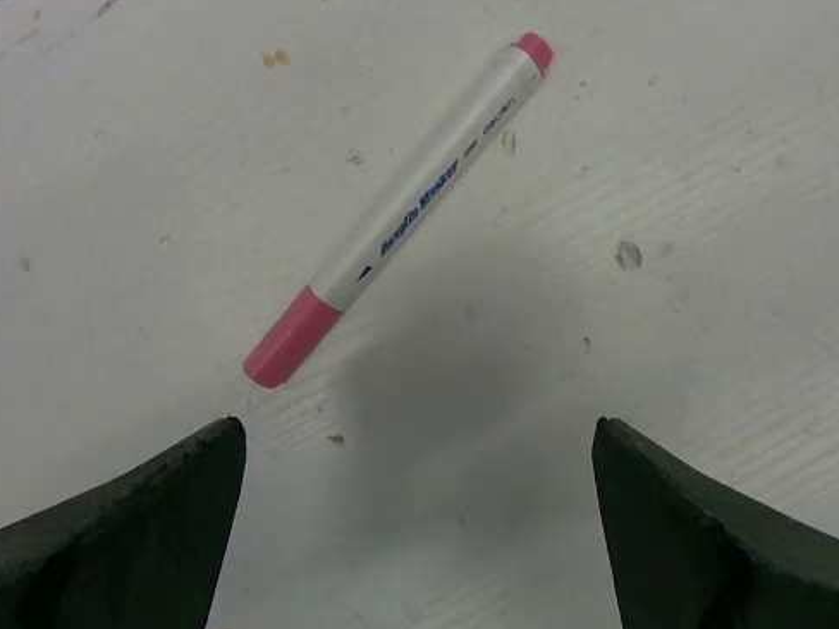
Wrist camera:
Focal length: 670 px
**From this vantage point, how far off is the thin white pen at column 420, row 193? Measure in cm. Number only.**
18.3

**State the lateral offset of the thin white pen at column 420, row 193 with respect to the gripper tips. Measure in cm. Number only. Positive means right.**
-0.4

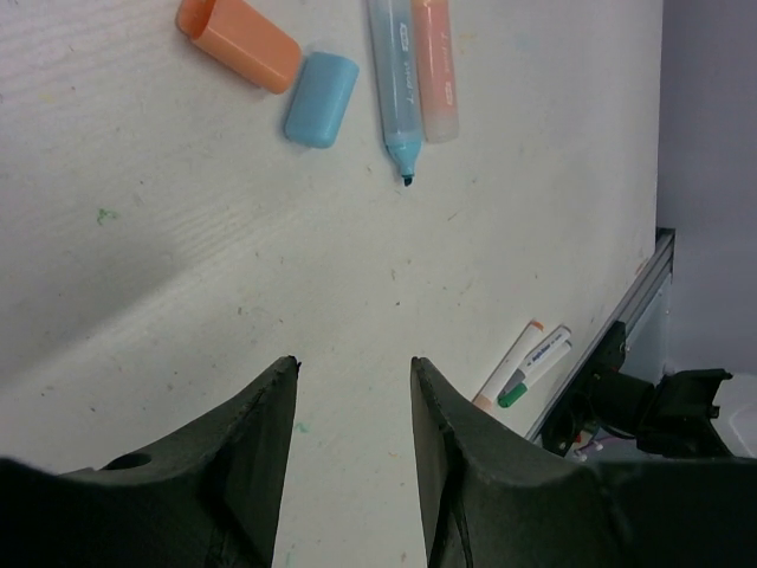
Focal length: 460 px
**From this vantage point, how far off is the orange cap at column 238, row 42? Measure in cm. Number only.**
17.1

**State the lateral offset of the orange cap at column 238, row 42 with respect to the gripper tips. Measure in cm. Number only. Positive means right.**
-4.6

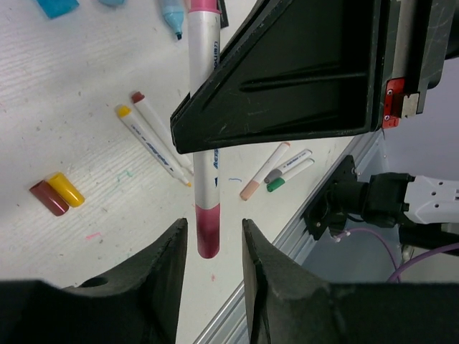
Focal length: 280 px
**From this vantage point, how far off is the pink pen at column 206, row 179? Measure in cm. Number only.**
12.9

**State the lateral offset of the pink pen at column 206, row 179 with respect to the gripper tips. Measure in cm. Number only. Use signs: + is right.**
-0.4

